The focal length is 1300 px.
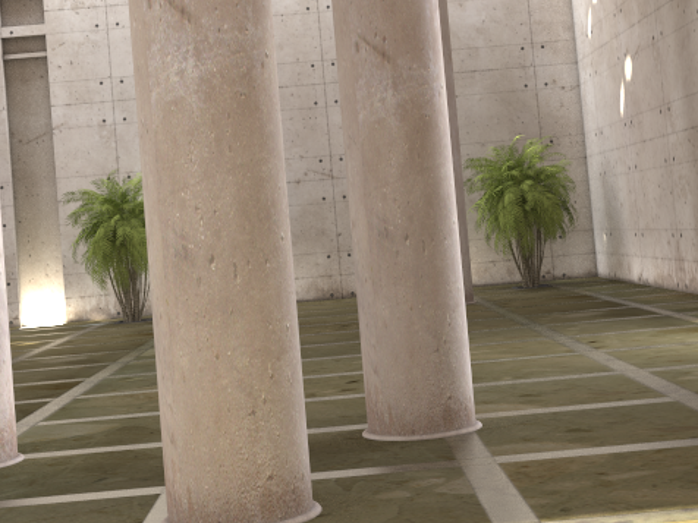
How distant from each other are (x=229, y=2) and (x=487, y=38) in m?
22.2

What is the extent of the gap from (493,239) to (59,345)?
10.6 m

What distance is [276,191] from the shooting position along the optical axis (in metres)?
7.08

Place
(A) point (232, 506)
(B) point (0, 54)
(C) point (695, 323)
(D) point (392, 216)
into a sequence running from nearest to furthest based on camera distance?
(A) point (232, 506), (D) point (392, 216), (C) point (695, 323), (B) point (0, 54)

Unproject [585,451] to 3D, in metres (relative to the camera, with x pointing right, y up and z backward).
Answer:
(1.50, -1.20, -8.34)

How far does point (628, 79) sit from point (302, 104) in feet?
25.0

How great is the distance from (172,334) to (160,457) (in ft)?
9.12

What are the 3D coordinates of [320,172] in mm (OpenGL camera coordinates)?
(-629, 1969, -28503)

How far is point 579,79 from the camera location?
1121 inches

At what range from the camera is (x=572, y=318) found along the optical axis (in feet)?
60.3

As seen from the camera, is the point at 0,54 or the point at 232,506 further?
the point at 0,54

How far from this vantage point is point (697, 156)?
2016 cm

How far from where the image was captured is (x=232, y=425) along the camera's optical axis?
272 inches

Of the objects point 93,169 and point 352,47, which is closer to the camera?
point 352,47

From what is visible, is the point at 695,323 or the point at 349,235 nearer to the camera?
the point at 695,323

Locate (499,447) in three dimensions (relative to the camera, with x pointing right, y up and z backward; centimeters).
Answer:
(100, -123, -876)

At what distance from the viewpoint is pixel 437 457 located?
28.2 feet

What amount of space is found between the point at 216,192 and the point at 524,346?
28.9 ft

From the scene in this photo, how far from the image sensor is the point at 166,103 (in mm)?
6903

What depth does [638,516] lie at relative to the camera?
6531mm

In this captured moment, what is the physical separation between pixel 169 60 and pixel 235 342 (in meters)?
1.53

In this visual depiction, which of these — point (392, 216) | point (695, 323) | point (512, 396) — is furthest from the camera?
point (695, 323)

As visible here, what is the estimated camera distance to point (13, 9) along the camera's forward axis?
28.5m
